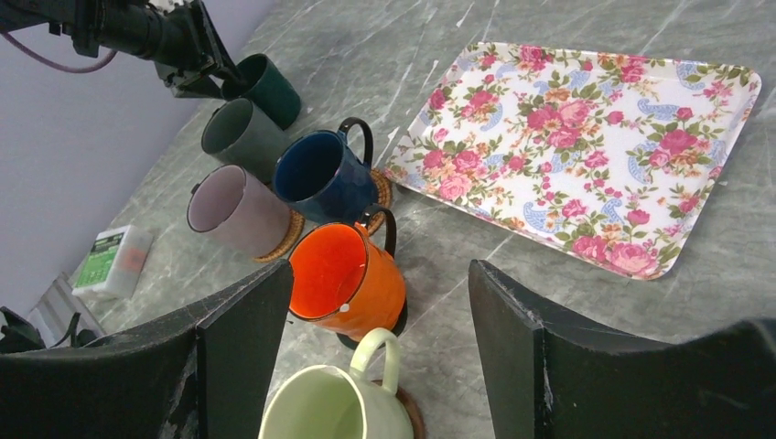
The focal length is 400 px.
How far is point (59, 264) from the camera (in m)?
0.710
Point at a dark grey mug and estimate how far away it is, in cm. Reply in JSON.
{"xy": [243, 139], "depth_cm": 48.5}
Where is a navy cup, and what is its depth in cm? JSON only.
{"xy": [321, 159], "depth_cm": 44.8}
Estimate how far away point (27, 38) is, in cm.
59.9
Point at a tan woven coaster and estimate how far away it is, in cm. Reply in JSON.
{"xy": [381, 182], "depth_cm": 46.8}
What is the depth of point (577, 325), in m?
0.082
